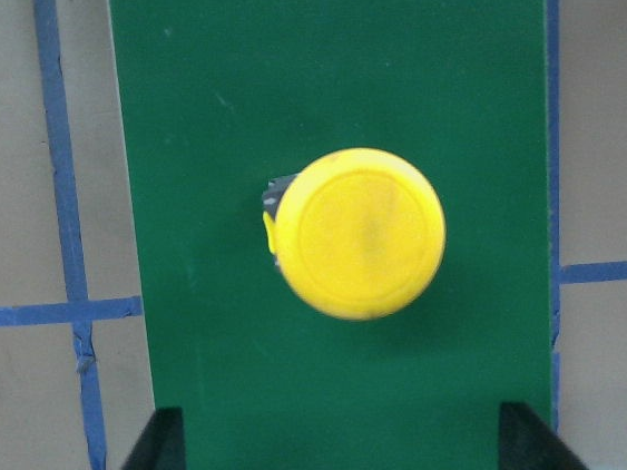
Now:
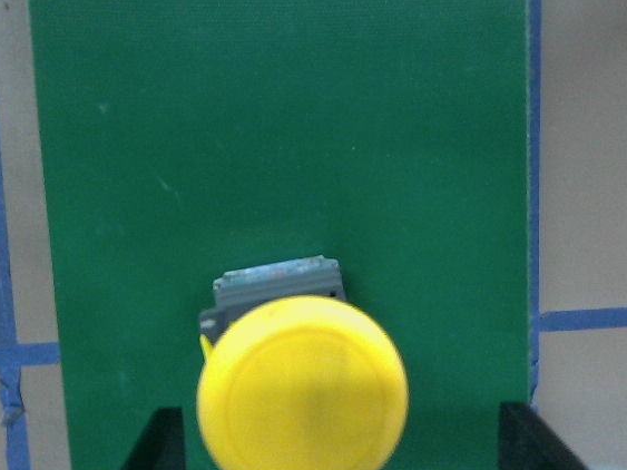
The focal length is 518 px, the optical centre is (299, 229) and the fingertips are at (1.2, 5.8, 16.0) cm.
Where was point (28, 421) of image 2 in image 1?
[99, 369]
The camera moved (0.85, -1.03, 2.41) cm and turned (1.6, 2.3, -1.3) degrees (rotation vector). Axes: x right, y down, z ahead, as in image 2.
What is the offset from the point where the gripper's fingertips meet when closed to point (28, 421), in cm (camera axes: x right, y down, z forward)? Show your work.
Same point in image 1: (99, 369)
Lens distortion: small
Corrected for the turn = (99, 369) rotated by (-1.6, -2.3, 1.3) degrees = (70, 382)
Shift in x = 70 - 28 = 42 px
Pixels from centre = 70 - 299 = -229 px
Depth = (focal length * move right - pixels from centre * move ahead) / shift = (518 * 0.85 - (-229) * 2.41) / 42 = (440.3 - (-551.89)) / 42 = 992.19 / 42 = 23.6 cm
Right of the camera = (x - centre x) * depth / focal length = (28 - 299) * 23.6 / 518 = -12.3 cm
Down from the camera = (y - centre y) * depth / focal length = (421 - 229) * 23.6 / 518 = 8.7 cm
From the fingertips = (right, down, depth) - fingertips = (-12.3, 8.7, 23.6) - (1.2, 5.8, 16.0) = (-13.5, 2.9, 7.6) cm
Would the fingertips close on that exact spot? no
